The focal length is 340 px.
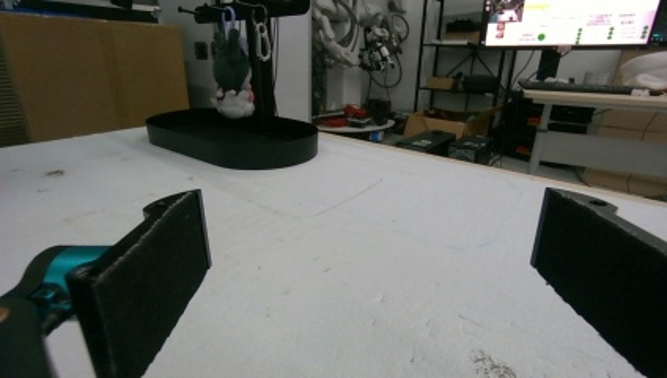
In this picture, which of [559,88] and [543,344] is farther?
[559,88]

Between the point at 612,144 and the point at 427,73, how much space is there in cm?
193.3

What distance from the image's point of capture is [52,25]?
133.1 cm

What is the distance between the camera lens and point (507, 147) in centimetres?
262.9

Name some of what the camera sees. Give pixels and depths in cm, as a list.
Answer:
- black stand (263, 63): 52.1 cm

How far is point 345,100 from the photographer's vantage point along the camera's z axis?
9.761 ft

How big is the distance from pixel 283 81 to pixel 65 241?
2.126 m

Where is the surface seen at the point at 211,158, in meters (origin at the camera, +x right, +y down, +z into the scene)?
(-0.148, -0.037, 0.416)

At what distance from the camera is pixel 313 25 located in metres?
2.578

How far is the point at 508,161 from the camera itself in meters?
2.543

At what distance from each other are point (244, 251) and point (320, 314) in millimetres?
83

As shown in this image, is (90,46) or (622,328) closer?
(622,328)

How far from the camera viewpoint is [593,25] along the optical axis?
132.6 centimetres

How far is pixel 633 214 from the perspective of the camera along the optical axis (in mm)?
305

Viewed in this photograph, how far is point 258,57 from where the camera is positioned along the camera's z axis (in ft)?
1.663

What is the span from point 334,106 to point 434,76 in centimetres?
99.1

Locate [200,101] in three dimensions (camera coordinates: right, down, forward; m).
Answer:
(-0.820, -0.536, 2.107)

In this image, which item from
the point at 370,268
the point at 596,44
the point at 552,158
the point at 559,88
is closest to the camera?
the point at 370,268
